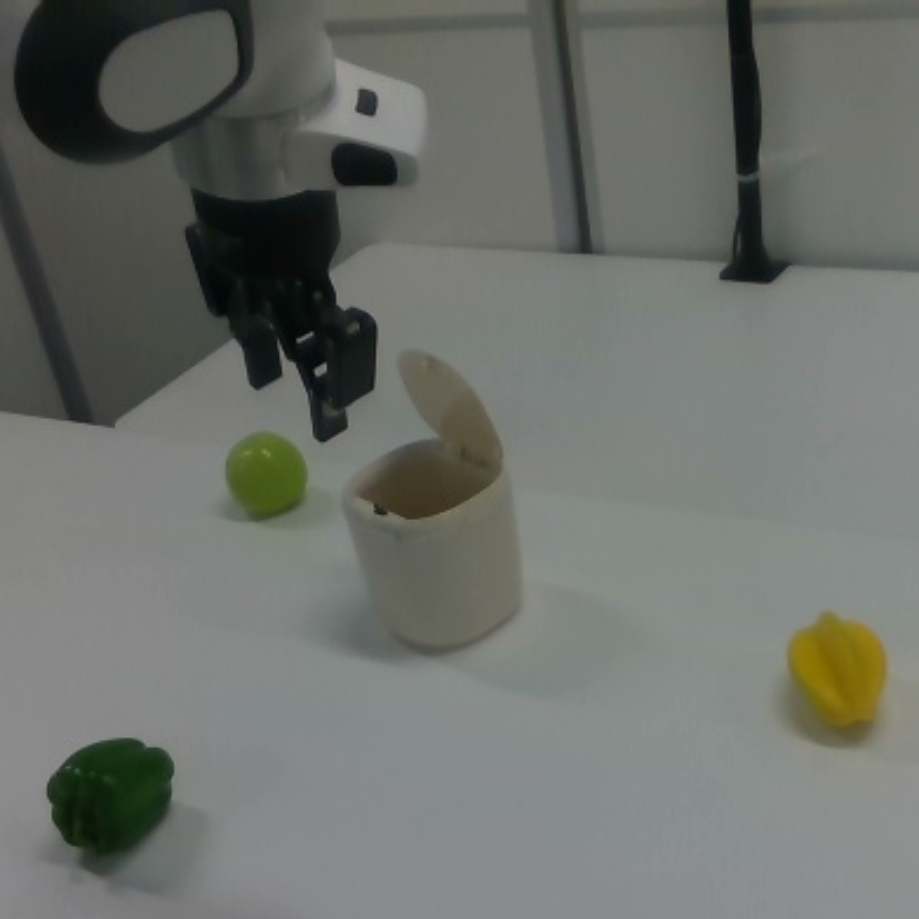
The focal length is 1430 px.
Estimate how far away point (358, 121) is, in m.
0.71
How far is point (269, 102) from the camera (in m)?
0.68
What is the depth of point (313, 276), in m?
0.77
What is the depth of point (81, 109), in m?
0.59
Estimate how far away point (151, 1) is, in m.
0.58
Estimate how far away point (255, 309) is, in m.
0.82
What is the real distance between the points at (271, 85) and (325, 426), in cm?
22.5
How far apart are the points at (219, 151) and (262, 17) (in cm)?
7.4
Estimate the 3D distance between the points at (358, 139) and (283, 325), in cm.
13.1
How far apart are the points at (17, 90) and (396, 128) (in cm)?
19.2
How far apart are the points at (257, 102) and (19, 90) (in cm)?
12.4
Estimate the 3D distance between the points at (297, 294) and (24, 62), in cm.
21.9
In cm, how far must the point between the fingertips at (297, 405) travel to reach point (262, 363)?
3.5
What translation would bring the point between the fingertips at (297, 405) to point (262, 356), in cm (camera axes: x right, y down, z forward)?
-2.2, -3.0, 0.0
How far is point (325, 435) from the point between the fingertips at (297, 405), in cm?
3.9
